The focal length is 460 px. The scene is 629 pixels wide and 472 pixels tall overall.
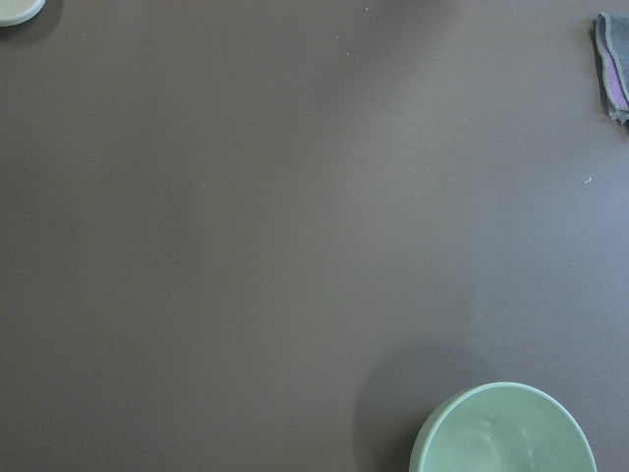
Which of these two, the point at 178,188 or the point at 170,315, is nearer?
the point at 170,315

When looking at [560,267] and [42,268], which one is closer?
[42,268]

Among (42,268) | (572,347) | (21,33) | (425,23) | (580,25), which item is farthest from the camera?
(580,25)

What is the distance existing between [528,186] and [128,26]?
0.375m

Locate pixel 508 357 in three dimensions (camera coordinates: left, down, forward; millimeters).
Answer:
(-161, 99, 381)

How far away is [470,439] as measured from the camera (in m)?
0.354

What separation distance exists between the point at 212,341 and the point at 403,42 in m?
0.317

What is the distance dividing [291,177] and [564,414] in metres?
0.273

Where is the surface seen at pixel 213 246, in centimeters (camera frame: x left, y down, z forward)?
(7.7, 0.6, 34.8)

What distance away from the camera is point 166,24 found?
1.245 feet

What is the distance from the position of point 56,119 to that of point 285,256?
201mm

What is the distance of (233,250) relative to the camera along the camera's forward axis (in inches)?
13.79

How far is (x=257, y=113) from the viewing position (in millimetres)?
379

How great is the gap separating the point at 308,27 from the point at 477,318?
29.3cm

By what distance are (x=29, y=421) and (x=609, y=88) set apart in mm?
585

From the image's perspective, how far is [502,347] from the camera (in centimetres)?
38.2

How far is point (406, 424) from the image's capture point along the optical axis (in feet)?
1.149

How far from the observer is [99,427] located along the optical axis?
305 millimetres

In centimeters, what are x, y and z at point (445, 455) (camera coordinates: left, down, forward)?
(-9.9, 16.5, 34.7)

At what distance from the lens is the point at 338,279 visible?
36.3cm

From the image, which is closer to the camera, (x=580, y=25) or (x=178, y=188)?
(x=178, y=188)

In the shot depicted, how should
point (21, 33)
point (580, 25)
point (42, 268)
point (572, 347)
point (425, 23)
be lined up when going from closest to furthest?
point (42, 268)
point (21, 33)
point (572, 347)
point (425, 23)
point (580, 25)

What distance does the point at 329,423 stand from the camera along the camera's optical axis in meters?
0.338
